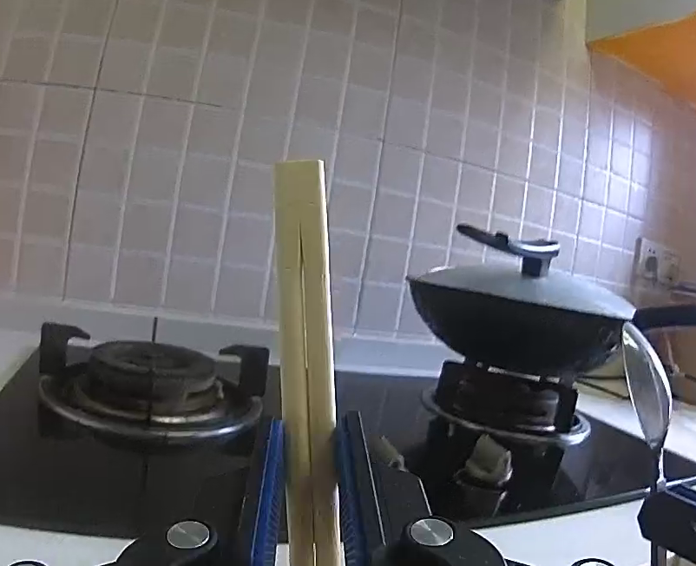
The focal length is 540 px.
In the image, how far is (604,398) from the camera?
836 millimetres

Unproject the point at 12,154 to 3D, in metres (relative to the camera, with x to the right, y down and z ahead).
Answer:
(-0.473, -0.189, 0.635)

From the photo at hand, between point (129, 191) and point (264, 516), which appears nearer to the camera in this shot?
point (264, 516)

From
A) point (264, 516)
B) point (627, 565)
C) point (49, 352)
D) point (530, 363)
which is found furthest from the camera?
point (530, 363)

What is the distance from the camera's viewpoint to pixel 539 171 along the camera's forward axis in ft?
3.12

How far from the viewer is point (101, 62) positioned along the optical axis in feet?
2.19

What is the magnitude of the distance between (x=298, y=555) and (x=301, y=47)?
2.579 ft

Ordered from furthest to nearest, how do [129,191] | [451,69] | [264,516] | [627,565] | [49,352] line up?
[451,69], [129,191], [49,352], [627,565], [264,516]

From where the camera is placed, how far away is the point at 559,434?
555mm

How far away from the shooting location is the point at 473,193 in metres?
0.90

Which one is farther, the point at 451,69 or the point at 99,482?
the point at 451,69

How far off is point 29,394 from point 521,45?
96.9 centimetres

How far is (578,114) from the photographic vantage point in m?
0.98

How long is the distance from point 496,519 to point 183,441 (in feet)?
0.83

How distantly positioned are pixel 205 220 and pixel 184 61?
0.24m

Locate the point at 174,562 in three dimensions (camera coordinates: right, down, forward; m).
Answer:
(-0.025, 0.042, 0.069)

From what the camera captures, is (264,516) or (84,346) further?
(84,346)

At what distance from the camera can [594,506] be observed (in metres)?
0.39

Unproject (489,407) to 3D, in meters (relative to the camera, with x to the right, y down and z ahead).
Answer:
(0.167, 0.145, 0.599)

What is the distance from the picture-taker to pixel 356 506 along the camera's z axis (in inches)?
3.52

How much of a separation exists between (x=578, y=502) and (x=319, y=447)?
0.37m

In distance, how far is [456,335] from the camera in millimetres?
583

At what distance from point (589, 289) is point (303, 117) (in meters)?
0.48
